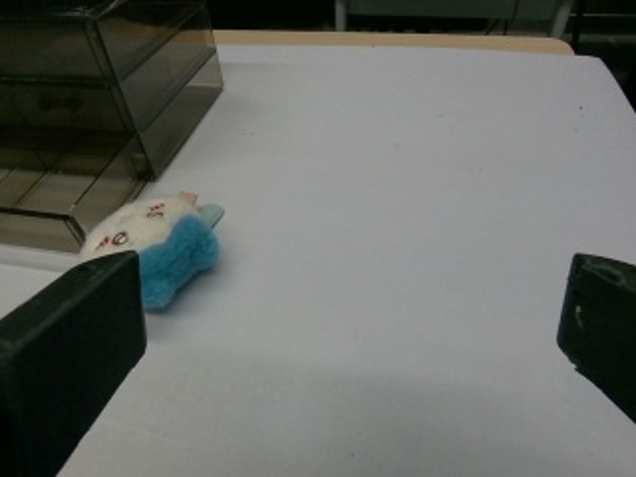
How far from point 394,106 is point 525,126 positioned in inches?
3.70

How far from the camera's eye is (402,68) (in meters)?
0.376

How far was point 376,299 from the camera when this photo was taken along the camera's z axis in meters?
0.206

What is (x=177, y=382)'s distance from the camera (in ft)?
0.595

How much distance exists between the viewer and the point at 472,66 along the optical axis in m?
0.370

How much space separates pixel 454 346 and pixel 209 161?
0.197 metres

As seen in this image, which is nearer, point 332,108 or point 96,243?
point 96,243

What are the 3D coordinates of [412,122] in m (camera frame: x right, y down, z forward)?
(0.068, -0.084, 0.314)

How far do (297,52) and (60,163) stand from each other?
0.778 feet

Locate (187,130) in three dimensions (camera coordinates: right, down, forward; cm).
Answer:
(-9.5, -7.9, 31.4)

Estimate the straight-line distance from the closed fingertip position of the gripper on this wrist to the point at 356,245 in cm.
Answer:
11.9

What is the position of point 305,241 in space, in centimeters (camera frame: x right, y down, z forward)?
(-0.7, 0.2, 23.6)

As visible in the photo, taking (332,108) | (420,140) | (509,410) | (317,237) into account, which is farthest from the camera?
(332,108)

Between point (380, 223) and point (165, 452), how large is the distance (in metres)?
0.151

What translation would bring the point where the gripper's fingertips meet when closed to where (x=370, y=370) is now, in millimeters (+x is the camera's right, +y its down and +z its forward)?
(15, 49, 69)

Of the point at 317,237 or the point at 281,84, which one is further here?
the point at 281,84

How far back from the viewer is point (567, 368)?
0.176 meters

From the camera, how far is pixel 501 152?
281 millimetres

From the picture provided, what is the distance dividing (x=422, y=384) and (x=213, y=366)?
0.088 m

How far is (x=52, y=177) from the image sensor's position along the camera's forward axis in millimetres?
288

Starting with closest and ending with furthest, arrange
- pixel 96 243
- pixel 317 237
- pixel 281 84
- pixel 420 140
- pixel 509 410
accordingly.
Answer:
1. pixel 509 410
2. pixel 96 243
3. pixel 317 237
4. pixel 420 140
5. pixel 281 84

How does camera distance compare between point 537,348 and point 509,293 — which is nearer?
point 537,348

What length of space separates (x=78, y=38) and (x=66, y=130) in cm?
6.7

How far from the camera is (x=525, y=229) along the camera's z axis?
9.14 inches

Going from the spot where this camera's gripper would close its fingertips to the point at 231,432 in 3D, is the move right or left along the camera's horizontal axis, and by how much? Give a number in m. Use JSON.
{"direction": "left", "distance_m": 0.040}

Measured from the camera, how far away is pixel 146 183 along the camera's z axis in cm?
27.8

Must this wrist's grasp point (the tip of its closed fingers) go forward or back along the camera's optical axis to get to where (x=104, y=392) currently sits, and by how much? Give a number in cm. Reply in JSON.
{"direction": "back", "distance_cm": 3.9}
